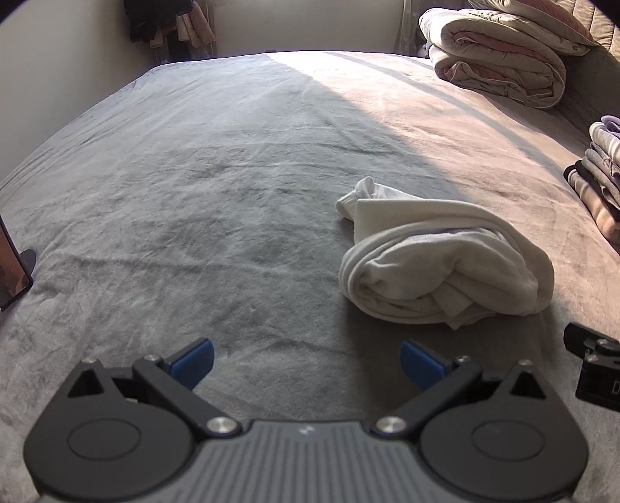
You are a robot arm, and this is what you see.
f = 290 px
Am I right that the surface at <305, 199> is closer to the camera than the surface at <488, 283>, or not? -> nope
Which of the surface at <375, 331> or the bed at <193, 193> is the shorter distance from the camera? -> the surface at <375, 331>
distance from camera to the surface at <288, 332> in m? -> 0.206 meters
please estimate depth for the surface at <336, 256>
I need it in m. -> 0.252 meters
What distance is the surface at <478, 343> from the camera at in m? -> 0.189 meters
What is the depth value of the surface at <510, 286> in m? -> 0.159 meters
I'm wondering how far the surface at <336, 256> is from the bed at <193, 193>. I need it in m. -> 0.198 meters
